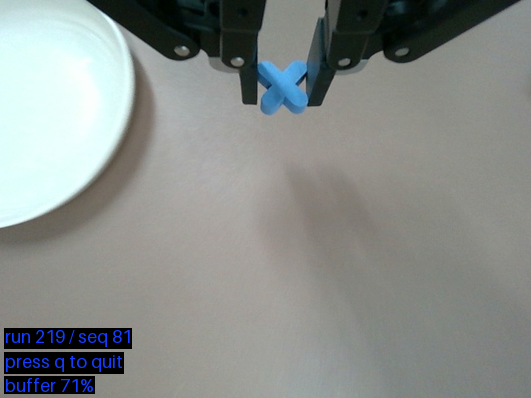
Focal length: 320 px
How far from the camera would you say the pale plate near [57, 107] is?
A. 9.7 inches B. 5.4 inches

A

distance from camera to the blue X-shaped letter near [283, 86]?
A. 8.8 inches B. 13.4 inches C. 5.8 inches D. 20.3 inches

C

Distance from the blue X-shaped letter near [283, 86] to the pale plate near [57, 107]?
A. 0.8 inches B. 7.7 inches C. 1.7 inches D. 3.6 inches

B

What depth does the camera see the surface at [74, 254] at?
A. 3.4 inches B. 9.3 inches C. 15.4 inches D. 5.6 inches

B

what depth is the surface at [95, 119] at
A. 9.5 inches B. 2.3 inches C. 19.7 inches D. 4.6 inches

A

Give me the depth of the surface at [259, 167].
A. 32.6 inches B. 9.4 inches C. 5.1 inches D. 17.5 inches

B

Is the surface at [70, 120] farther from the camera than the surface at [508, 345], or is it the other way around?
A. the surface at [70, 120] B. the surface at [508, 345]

A

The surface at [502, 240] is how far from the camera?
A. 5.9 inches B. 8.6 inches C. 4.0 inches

B

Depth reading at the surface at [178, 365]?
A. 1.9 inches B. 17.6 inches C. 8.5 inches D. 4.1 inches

C

